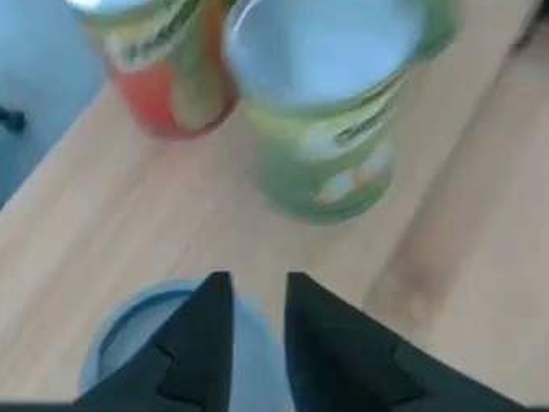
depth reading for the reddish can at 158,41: 0.230 m
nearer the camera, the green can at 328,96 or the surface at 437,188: the green can at 328,96
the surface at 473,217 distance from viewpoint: 0.304 m
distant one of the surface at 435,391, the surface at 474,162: the surface at 474,162
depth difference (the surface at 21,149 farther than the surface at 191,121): 1.062 m
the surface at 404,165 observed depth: 0.273 m
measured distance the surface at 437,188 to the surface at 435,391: 0.263 m
